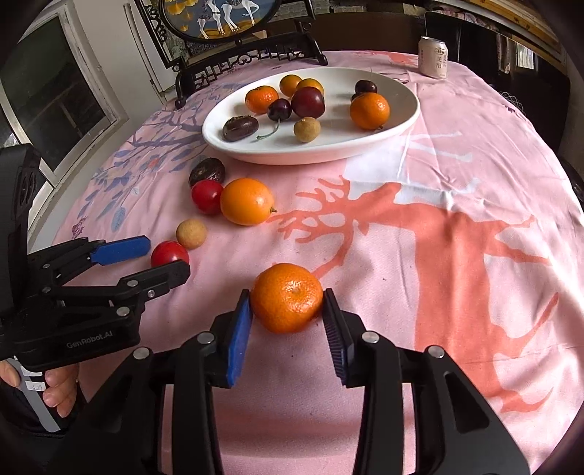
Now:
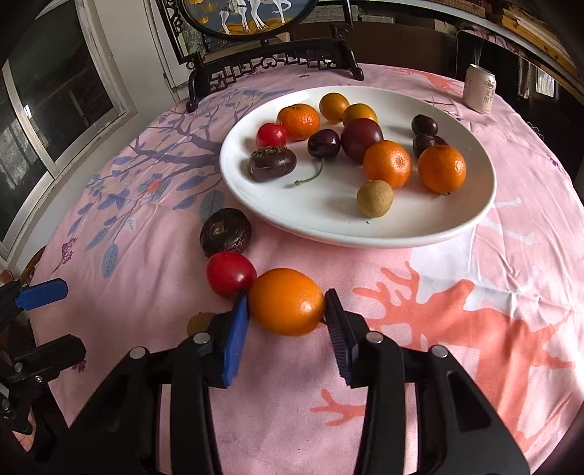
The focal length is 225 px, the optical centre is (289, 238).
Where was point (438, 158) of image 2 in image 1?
[363, 103]
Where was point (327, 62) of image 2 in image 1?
[296, 53]
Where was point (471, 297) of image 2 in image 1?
[400, 194]
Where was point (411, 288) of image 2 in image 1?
[344, 190]
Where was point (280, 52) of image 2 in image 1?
[253, 49]
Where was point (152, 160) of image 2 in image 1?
[149, 148]
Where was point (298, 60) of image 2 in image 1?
[270, 55]
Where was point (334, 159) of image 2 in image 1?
[288, 120]
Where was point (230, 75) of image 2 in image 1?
[212, 74]
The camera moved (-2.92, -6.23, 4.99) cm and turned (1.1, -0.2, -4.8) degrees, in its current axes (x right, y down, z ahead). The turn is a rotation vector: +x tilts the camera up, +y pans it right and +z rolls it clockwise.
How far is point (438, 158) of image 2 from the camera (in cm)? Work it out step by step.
In image 1: (363, 103)
Lens distortion: too large to triangulate
Estimated depth ≈ 13.1 cm
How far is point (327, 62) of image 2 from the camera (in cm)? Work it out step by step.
In image 1: (296, 53)
Lens distortion: too large to triangulate
Estimated depth ≈ 39.7 cm
